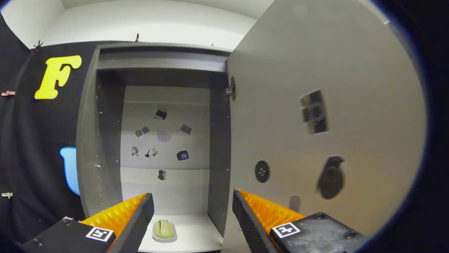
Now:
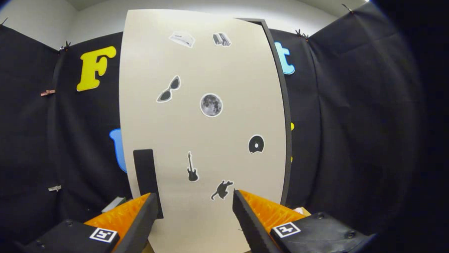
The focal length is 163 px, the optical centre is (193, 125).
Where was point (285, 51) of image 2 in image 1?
hidden
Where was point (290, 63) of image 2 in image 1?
hidden
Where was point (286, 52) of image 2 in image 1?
hidden
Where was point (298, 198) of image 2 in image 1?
hidden
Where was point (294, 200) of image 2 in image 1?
hidden
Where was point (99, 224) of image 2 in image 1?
on the gripper
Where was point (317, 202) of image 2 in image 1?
hidden
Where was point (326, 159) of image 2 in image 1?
hidden
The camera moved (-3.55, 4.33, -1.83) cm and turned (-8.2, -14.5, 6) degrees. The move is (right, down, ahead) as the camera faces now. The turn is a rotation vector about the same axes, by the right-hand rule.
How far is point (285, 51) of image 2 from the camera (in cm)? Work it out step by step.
In image 1: hidden, so can't triangulate
Depth by eye: about 103.2 cm
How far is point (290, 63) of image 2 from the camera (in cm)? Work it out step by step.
In image 1: hidden, so can't triangulate
Depth by eye: about 103.1 cm
